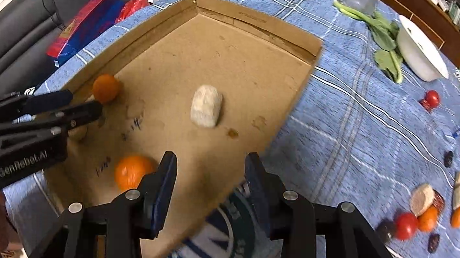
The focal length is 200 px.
1. In a mirrored copy of this image, which would be further left, the pale cut cylinder at (206, 104) or the orange at (132, 167)? Format: JSON
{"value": "the pale cut cylinder"}
2. If the image were rotated 180 degrees, which side of the pale cut cylinder at (206, 104) would the orange at (132, 167) be on, right or left? Format: JSON
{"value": "right"}
